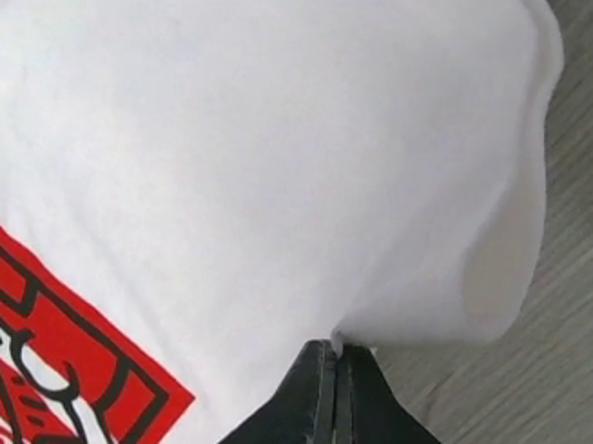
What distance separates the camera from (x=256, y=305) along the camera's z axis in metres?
0.281

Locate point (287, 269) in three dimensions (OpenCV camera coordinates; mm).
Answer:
(-3, 18, 267)

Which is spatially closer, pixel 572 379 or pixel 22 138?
pixel 572 379

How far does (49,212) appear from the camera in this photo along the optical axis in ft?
1.029

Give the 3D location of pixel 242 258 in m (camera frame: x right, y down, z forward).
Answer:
(-0.020, 0.014, 0.274)

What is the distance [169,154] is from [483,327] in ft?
0.430

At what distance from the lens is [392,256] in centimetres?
24.4

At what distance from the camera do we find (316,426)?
0.094 metres

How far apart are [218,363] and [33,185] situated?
0.109 metres

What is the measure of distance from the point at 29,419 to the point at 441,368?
242 millimetres

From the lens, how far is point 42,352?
1.171ft

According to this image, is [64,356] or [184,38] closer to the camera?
[184,38]

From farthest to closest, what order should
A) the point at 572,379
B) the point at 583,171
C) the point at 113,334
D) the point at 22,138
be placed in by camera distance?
the point at 113,334 → the point at 22,138 → the point at 572,379 → the point at 583,171

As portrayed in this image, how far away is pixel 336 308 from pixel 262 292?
31 mm

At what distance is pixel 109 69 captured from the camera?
269mm

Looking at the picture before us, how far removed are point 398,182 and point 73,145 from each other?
0.136 meters

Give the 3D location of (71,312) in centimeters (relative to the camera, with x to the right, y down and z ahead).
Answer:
(-10.3, 4.2, 33.4)

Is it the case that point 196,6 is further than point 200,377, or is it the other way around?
point 200,377

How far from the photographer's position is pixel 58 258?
32.3cm

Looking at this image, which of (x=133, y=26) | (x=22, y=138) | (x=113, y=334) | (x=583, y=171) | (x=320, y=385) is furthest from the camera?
(x=113, y=334)

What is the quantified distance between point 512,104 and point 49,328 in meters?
0.245

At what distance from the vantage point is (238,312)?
0.287 m

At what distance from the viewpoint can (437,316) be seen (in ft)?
0.793
